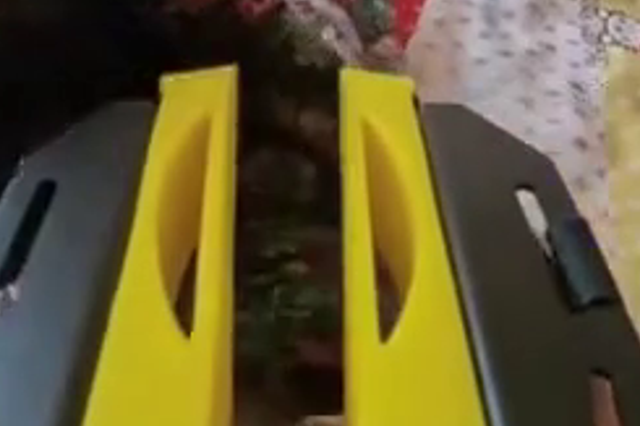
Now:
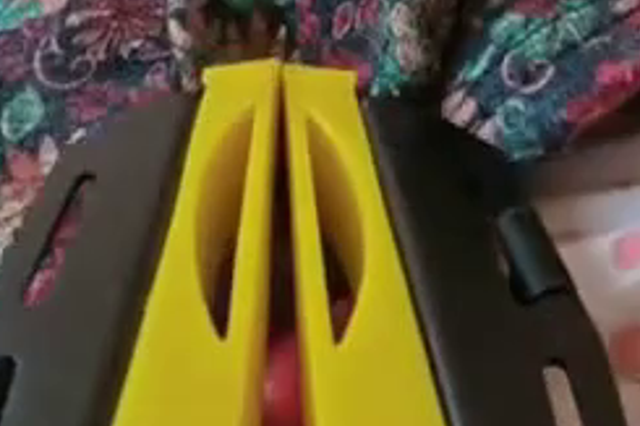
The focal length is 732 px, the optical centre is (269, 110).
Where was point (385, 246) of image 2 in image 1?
moved
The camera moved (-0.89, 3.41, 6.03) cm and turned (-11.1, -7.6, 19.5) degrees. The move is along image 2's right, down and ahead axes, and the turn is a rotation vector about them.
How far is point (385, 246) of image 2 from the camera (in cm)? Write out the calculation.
In image 1: it moved, so can't triangulate
Estimated depth ~ 8.8 cm
